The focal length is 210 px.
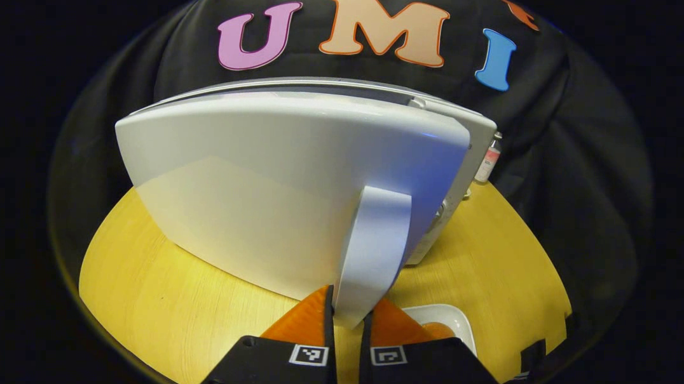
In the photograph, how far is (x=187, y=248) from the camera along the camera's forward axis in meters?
0.22

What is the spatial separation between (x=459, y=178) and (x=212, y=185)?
200mm

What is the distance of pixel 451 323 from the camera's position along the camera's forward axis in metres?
0.19

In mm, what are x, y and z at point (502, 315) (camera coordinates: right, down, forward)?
(255, 215, 184)

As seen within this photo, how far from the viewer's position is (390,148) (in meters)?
0.08

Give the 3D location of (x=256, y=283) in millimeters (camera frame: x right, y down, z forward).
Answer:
(-108, 126, 212)

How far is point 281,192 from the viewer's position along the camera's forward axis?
4.22 inches

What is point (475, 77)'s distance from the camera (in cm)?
43.0

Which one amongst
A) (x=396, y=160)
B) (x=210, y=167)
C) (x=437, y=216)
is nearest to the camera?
(x=396, y=160)

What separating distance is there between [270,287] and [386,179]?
0.682 feet

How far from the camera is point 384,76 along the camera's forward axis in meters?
0.49

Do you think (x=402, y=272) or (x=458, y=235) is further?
(x=458, y=235)

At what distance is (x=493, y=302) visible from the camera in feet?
0.69

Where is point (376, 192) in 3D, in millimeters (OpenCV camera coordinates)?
(15, 0, 89)

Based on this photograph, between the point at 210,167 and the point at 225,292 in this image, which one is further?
the point at 225,292

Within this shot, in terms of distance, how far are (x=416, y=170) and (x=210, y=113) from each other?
0.11 m

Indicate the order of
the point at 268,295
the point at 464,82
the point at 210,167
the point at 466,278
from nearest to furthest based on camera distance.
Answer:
the point at 210,167, the point at 268,295, the point at 466,278, the point at 464,82

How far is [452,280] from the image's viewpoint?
255 millimetres

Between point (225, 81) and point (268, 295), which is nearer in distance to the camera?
point (268, 295)

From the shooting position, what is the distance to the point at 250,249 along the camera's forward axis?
157 millimetres

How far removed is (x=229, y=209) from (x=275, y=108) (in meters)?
0.09

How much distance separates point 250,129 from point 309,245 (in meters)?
0.09

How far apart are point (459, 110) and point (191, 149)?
0.19 m
